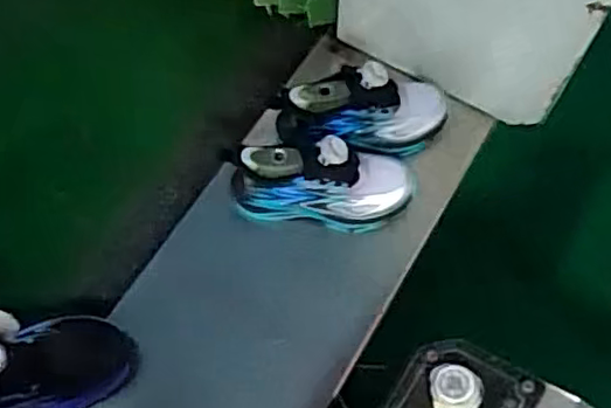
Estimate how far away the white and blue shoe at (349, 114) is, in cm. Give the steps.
Opposite edges: (275, 97), (447, 118)
True size parallel to the image plane ≈ 19.2 cm
Size in the image = √((447 − 275)² + (118 − 97)²) = 173 px
Focal length ≈ 700 px
Distance from the camera = focal length × true size ÷ size in the image = 700 × 19.2 ÷ 173 = 77.7 cm
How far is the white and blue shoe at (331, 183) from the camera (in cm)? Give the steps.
Opposite edges: (227, 159), (415, 183)
True size parallel to the image plane ≈ 20.2 cm
Size in the image = √((415 − 227)² + (183 − 159)²) = 190 px
Distance from the camera = focal length × true size ÷ size in the image = 700 × 20.2 ÷ 190 = 74.4 cm
